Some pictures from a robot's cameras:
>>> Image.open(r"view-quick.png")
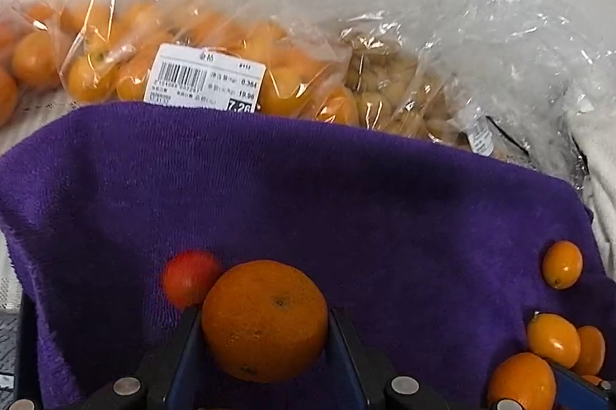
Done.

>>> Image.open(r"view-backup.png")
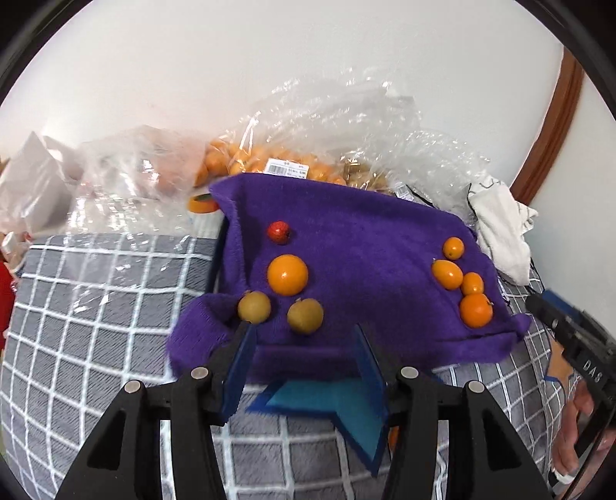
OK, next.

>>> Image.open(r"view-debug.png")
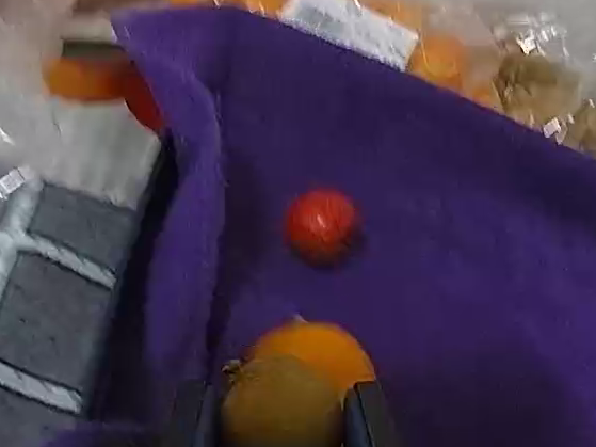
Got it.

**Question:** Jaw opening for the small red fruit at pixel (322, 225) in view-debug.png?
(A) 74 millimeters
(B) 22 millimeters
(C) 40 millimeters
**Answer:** (B)

